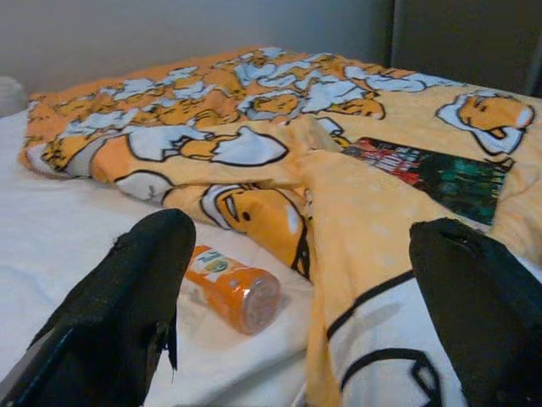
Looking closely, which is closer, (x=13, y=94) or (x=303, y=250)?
(x=303, y=250)

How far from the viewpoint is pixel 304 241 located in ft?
1.18

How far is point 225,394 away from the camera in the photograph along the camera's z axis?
0.852 ft

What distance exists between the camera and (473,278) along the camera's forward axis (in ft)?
0.24

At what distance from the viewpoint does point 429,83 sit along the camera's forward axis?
73.4 cm

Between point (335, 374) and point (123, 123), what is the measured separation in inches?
29.00

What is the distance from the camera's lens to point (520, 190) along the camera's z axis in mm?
408

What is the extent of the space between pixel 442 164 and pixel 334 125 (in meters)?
0.22

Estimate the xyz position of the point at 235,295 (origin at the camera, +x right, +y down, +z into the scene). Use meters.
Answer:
(-0.030, 0.070, 0.277)

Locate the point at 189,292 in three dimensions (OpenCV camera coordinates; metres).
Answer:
(-0.074, 0.076, 0.309)

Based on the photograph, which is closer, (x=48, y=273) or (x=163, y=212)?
(x=163, y=212)

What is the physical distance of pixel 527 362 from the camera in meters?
0.06

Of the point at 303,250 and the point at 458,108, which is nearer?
the point at 303,250

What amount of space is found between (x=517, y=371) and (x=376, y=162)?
43.8cm

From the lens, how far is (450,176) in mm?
437

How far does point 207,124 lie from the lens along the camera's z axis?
69.6 cm

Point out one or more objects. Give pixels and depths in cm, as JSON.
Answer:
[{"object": "orange bottle", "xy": [233, 287], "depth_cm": 28.2}]

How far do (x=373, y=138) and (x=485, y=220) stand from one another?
22.2 centimetres
